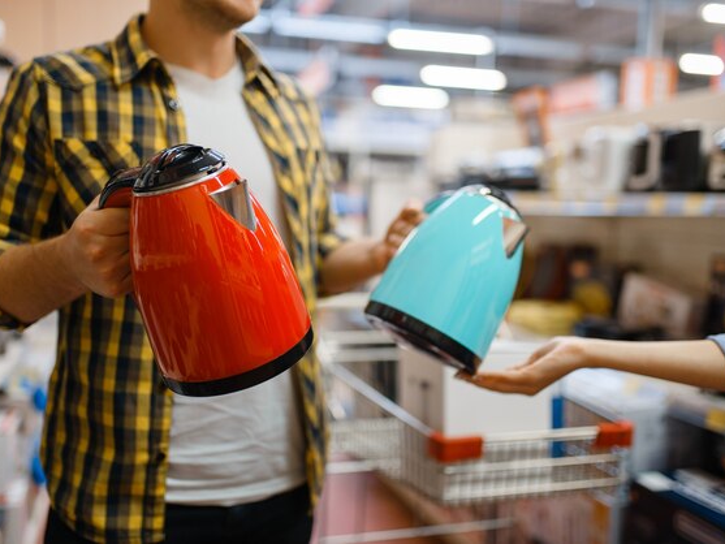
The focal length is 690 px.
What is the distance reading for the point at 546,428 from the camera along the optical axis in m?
1.55

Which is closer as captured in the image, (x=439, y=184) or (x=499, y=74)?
(x=439, y=184)

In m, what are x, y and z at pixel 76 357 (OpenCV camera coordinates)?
(-0.42, 0.12, 1.01)

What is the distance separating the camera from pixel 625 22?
10292mm

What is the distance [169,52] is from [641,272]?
2298 millimetres

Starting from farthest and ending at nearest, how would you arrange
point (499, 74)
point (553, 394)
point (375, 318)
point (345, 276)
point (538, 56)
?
point (538, 56)
point (499, 74)
point (553, 394)
point (345, 276)
point (375, 318)

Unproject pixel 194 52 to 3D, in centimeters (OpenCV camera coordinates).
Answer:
(-26, -35, 109)

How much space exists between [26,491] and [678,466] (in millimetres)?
1803

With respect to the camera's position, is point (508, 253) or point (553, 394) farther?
point (553, 394)

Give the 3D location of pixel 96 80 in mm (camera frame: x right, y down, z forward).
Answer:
(-393, -284, 1021)

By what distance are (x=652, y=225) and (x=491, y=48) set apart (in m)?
5.04

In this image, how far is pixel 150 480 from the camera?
3.24 ft

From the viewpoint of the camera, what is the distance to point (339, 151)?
273 inches

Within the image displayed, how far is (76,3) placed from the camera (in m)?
2.10

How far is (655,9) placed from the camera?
4317 mm

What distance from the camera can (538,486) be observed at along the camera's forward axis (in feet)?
4.87

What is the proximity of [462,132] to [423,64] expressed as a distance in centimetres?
883

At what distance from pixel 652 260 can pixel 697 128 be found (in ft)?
3.05

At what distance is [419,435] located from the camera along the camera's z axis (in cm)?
149

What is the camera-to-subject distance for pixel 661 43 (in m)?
11.5

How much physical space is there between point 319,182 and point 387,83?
882 cm

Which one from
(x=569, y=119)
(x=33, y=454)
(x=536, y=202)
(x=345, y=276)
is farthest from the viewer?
(x=569, y=119)
